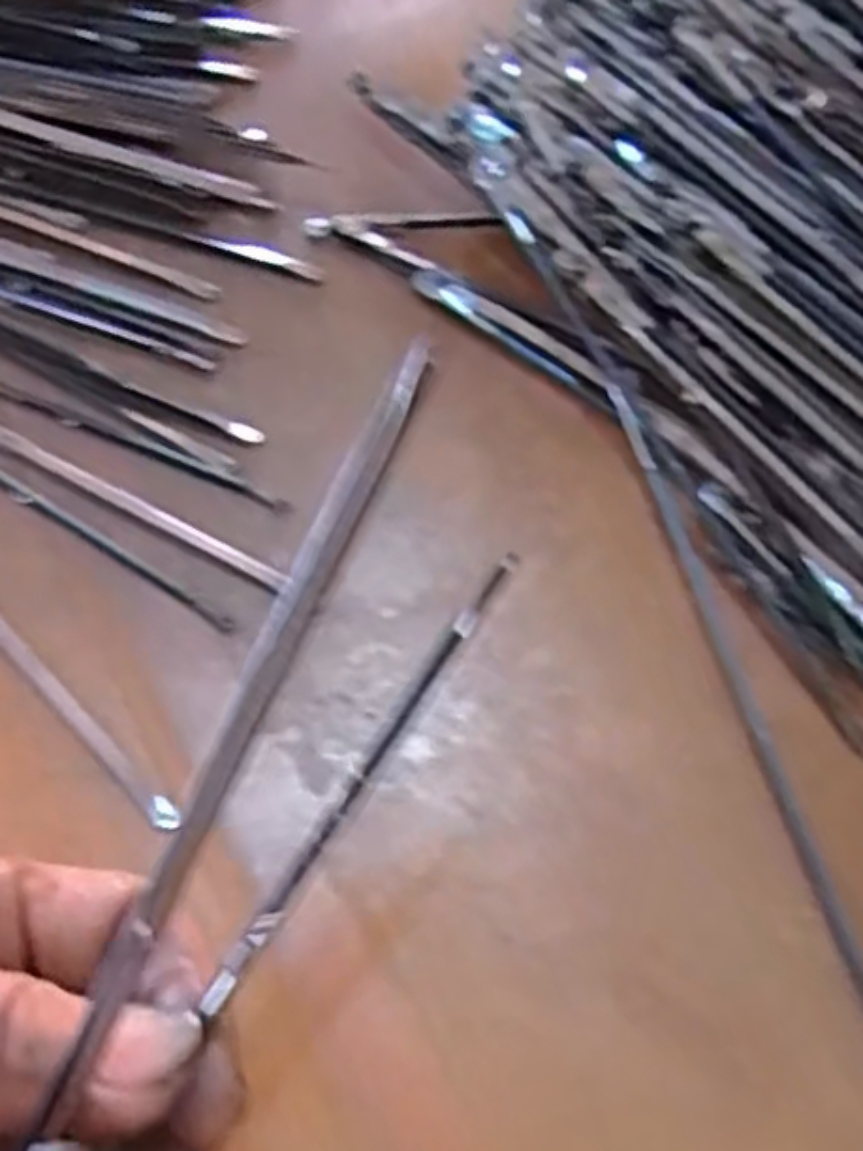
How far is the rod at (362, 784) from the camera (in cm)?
19.2
